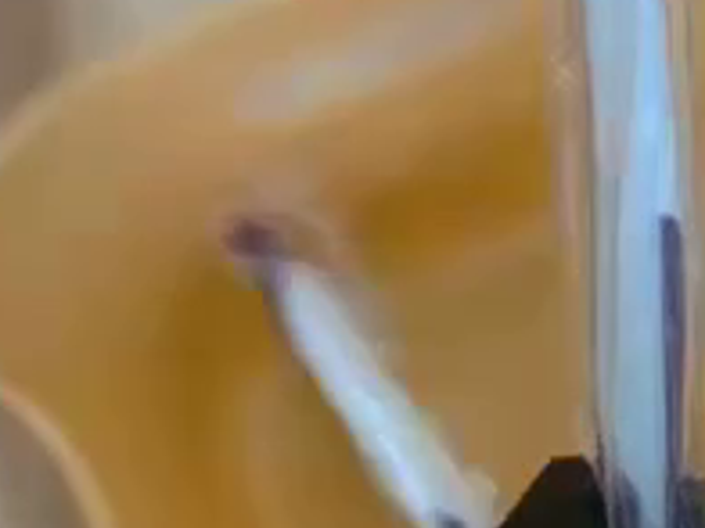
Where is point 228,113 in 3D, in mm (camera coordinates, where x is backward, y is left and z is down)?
(-185, 18, -23)

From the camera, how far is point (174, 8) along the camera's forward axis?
10.80 inches

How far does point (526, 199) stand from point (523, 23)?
4.4 cm

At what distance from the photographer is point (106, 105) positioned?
0.175 meters

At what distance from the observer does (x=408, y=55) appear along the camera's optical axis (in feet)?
0.621

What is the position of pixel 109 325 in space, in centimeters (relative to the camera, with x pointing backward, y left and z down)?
(-19.3, 3.8, 1.0)

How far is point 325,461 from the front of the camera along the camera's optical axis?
0.218m

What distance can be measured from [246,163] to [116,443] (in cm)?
4.9

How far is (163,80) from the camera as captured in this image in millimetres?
176

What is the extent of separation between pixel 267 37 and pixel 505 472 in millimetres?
88

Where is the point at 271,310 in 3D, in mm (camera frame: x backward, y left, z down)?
(-212, 13, 8)

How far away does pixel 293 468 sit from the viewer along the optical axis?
219 mm

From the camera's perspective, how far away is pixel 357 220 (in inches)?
8.32

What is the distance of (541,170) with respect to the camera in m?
0.223

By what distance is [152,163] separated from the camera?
0.185 metres

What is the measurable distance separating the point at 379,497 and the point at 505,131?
0.231 feet
